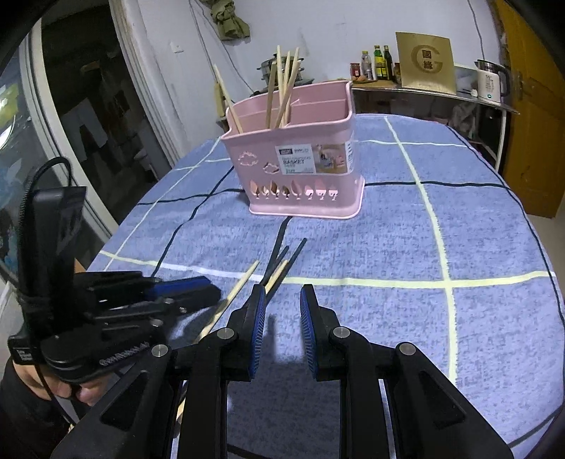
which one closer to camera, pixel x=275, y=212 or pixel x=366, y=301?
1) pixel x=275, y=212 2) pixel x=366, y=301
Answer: 2
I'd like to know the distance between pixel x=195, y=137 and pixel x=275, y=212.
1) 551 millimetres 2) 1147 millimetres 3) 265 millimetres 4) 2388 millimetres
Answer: 2
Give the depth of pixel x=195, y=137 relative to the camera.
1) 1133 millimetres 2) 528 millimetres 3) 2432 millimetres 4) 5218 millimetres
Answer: 1
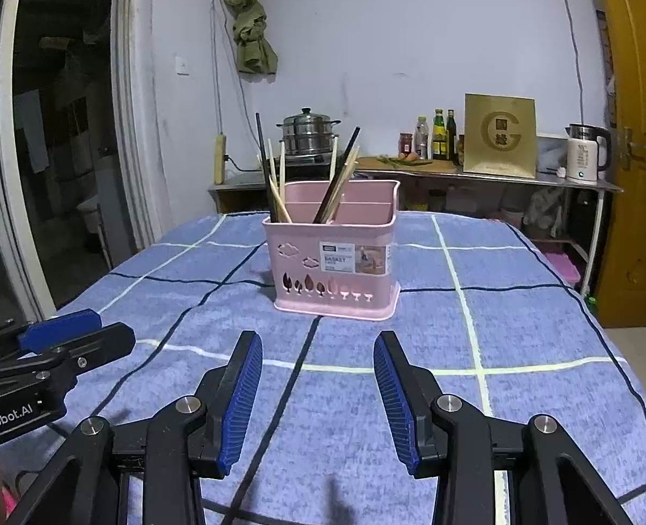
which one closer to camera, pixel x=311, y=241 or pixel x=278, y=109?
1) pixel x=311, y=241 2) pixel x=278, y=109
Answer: 1
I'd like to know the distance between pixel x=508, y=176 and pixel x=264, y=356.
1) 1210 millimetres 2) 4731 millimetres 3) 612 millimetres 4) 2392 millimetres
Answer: 1
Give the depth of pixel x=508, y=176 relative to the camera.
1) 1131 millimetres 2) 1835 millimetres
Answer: 1
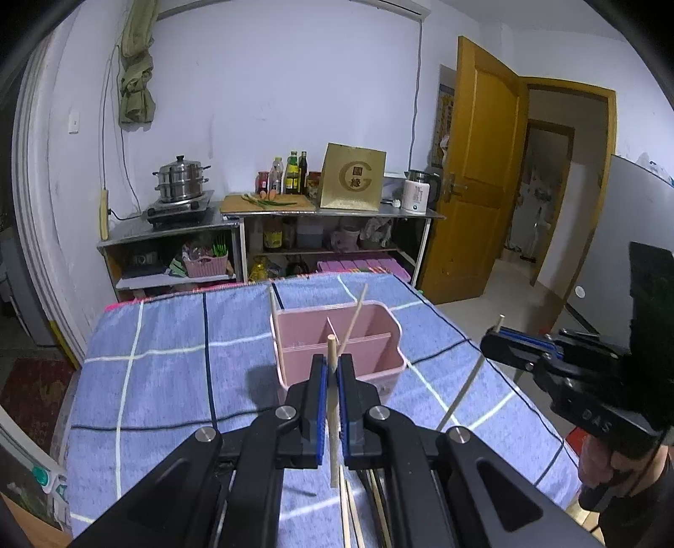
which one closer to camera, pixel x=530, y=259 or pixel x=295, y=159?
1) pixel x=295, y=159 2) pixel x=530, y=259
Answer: 1
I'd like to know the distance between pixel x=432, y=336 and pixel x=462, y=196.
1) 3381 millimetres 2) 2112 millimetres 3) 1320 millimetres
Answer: 3
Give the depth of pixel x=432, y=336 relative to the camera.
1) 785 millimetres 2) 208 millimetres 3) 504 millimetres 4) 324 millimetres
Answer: 3
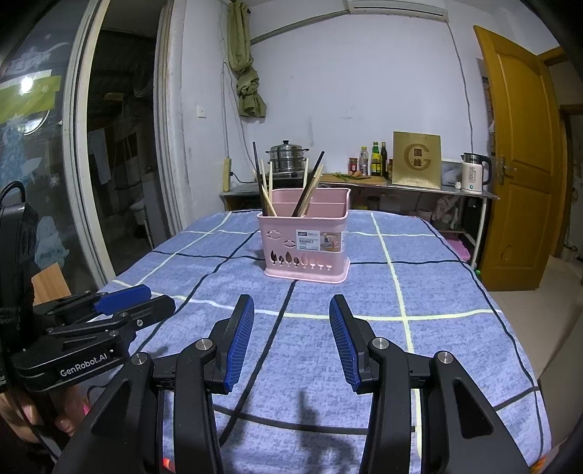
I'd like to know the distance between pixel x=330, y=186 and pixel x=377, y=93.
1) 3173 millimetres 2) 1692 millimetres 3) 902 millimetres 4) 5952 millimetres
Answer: 3
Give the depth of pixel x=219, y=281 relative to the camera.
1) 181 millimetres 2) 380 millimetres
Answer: 2
